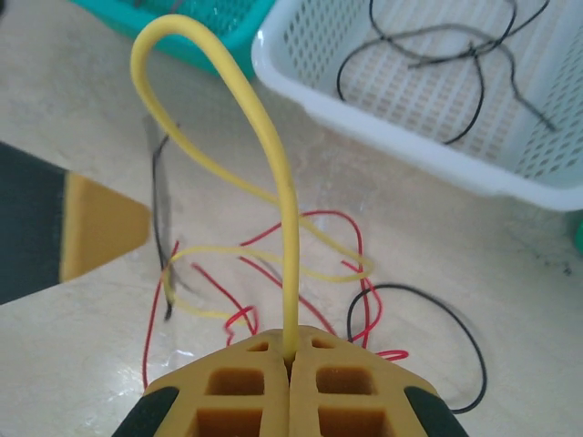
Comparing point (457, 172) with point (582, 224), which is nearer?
point (457, 172)

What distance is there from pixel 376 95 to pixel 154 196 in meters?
0.247

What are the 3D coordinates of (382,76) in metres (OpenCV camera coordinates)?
(0.095, -0.144, 0.365)

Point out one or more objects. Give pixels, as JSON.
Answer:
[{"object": "yellow cable", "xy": [274, 174]}]

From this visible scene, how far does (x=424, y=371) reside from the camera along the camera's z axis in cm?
29.7

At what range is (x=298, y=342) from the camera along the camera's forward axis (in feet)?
0.267

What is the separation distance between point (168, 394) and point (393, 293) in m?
0.281

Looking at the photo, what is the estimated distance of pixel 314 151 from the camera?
35.8 centimetres

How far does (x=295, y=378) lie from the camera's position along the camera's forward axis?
0.220 ft

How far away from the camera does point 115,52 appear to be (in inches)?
16.33

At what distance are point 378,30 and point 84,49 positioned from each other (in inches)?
13.37

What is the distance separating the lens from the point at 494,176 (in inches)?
8.97

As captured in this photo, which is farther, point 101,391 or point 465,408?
point 101,391

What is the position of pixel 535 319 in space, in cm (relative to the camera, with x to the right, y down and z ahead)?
(20.7, 8.7, 30.0)

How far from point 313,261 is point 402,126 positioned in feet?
0.517

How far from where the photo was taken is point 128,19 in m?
0.291

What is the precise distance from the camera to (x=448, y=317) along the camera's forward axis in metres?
0.307

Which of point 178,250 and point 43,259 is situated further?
point 178,250
